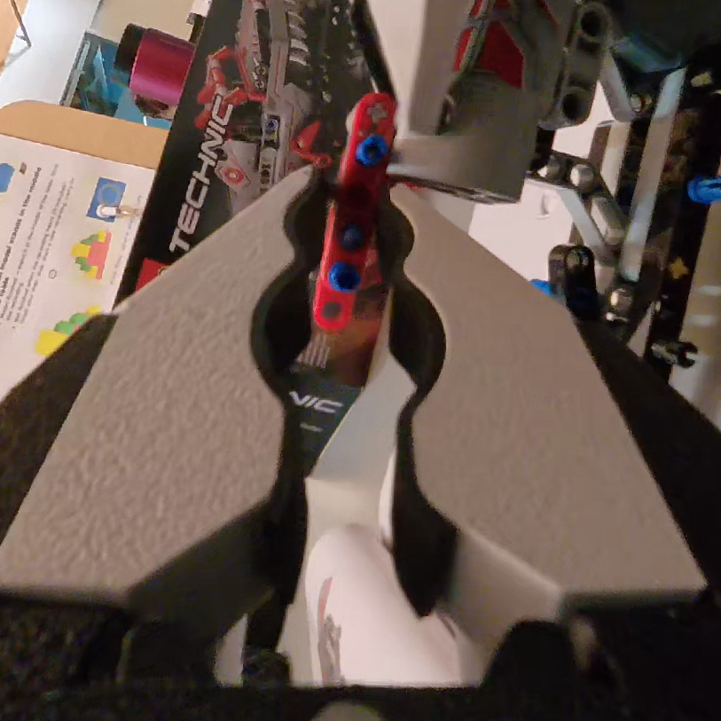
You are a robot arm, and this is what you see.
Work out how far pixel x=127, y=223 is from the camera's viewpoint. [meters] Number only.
0.507
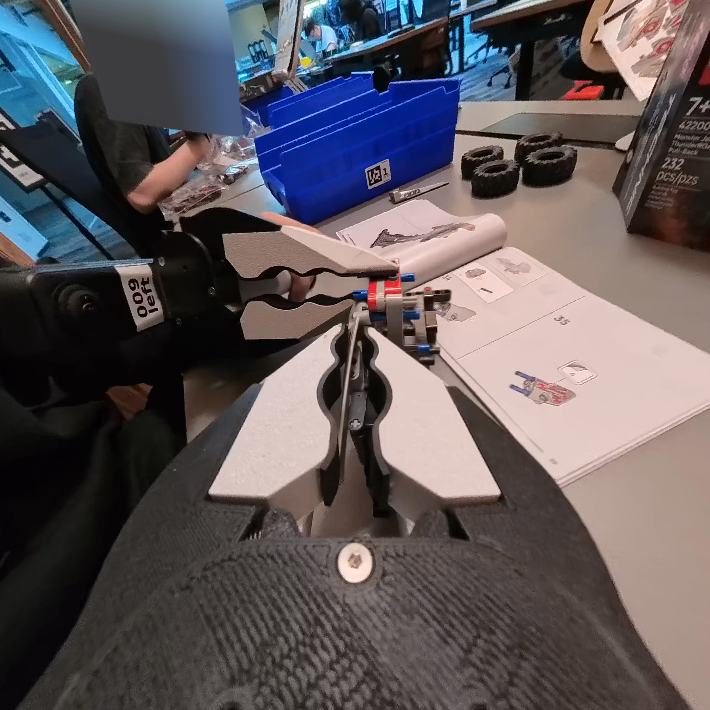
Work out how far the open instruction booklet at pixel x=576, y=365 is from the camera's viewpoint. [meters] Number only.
0.195
